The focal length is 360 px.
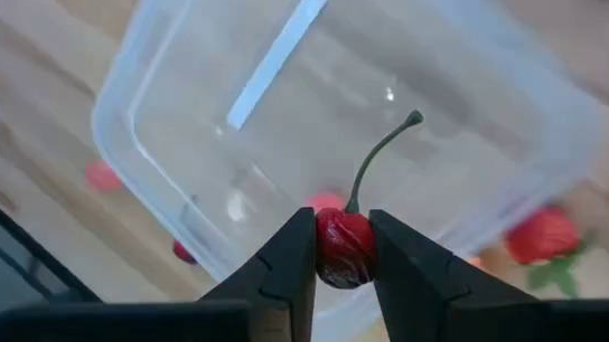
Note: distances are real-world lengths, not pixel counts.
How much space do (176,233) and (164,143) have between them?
0.233 ft

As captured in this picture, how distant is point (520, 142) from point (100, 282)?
36.1cm

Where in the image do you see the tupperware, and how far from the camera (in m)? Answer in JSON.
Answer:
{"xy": [340, 107], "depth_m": 0.207}

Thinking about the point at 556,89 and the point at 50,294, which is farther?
the point at 50,294

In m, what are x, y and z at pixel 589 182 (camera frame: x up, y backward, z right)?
(-0.006, -0.170, 0.137)

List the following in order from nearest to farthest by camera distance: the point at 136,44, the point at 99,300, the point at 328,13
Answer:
the point at 328,13 → the point at 136,44 → the point at 99,300

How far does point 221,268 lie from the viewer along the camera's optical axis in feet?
0.92

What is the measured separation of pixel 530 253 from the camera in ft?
0.54

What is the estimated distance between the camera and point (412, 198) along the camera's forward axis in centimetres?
20.6

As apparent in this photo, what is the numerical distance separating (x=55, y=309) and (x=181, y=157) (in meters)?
0.24

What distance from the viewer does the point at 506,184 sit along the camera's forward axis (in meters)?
0.18

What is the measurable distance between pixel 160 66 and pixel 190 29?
0.04m

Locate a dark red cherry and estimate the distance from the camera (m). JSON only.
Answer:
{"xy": [345, 248], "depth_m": 0.094}

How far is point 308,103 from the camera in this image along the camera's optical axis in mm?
213

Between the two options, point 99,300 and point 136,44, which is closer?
point 136,44

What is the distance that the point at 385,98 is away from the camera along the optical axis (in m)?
0.20

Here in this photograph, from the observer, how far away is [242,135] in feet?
0.78

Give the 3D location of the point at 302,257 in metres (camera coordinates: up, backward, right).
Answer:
(-0.017, -0.074, 0.000)

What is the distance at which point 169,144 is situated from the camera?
263 mm
